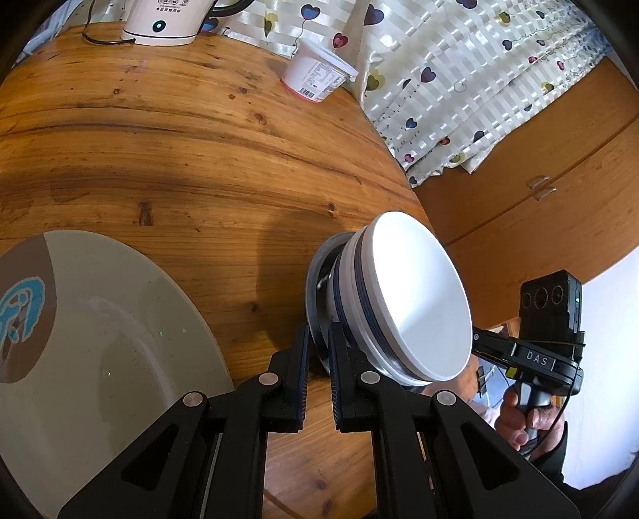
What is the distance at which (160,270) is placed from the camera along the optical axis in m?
0.093

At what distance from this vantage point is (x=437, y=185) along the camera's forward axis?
0.956 metres

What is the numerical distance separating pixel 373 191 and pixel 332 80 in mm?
204

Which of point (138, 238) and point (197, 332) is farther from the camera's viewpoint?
point (138, 238)

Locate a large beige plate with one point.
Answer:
(100, 339)

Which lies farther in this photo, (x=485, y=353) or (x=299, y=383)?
(x=485, y=353)

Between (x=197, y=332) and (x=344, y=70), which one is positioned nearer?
(x=197, y=332)

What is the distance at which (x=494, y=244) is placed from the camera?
79.7 centimetres

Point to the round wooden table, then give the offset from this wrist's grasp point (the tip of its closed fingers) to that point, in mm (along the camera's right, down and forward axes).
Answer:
(180, 160), offset (-108, -119, 27)

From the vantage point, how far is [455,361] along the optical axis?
0.125m

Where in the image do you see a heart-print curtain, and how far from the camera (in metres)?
(459, 80), 0.569 metres

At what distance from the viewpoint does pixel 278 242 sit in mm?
186

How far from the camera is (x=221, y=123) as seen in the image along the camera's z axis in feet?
0.662

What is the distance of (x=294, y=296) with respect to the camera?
0.575 feet

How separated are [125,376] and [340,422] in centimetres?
9.0

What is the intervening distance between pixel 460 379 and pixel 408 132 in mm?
906

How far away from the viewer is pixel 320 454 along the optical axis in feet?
0.428

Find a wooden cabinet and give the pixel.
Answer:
(539,200)

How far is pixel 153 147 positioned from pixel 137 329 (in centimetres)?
14.8

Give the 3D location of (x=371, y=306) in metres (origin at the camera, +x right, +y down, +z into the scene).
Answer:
(0.025, 0.018, 0.110)

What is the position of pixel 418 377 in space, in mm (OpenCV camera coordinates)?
(54, 58, 114)

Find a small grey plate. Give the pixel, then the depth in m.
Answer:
(316, 280), 0.141 m
